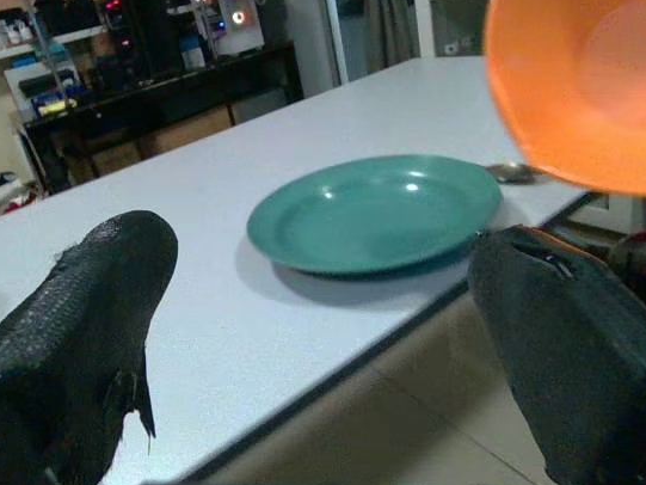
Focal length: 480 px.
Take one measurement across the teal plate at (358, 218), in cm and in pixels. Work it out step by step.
Real size ≈ 21.2 cm
Opposite edges: (249, 236), (501, 195)
Size in the image = sqrt((501 - 249)^2 + (236 - 195)^2) = 255 px
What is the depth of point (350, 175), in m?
0.518
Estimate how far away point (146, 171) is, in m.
0.786
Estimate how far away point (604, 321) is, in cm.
6.5
